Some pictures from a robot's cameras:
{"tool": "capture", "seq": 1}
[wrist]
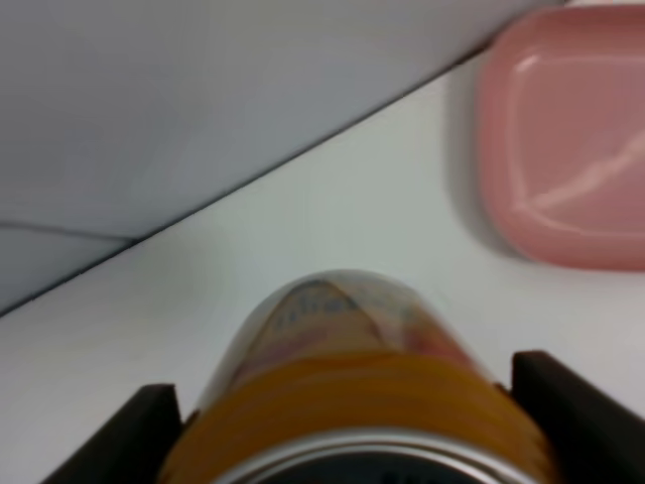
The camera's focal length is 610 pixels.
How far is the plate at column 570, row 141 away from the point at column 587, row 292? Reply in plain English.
I get 0.075 m.
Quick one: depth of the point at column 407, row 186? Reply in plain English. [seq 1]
Its depth is about 0.309 m.
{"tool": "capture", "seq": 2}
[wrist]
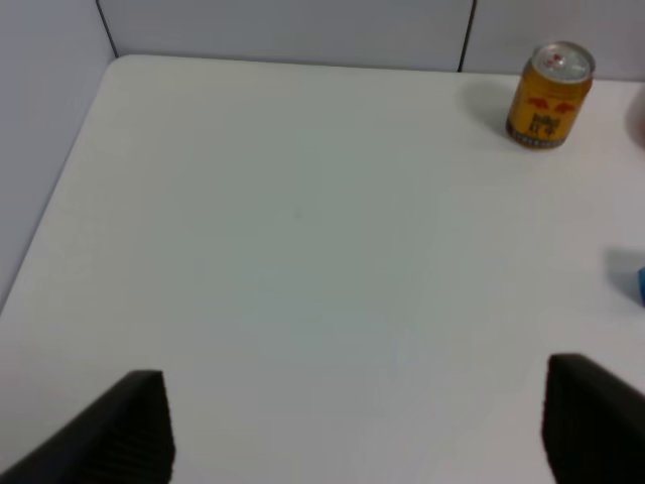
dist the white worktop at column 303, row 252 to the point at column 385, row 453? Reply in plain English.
Just about 0.178 m.
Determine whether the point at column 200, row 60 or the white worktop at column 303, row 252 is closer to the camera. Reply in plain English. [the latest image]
The white worktop at column 303, row 252 sits closer.
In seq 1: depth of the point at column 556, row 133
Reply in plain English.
Somewhere near 0.310 m.
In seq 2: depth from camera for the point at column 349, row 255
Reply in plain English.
0.516 m from the camera.
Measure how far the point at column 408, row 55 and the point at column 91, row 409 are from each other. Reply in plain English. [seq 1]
~0.235 m
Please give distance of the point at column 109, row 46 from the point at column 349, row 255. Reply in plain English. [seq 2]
Just about 0.375 m.
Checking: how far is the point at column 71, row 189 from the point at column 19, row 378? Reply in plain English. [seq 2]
0.184 m or so.
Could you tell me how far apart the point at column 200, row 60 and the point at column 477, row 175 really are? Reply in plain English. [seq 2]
It's about 0.324 m.
